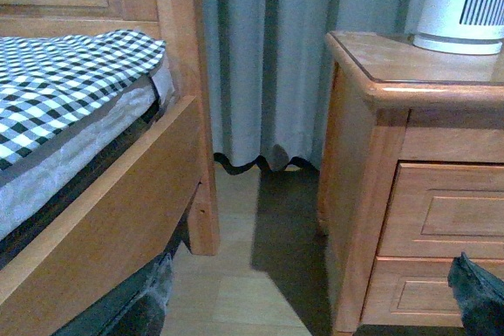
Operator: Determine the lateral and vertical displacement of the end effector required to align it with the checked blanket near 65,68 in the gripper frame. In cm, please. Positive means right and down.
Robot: (-24.2, -0.1)
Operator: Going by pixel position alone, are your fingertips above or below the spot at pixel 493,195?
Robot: below
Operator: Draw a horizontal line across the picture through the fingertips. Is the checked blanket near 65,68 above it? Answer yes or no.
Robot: yes
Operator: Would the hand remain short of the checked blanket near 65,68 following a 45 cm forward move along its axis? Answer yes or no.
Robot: no
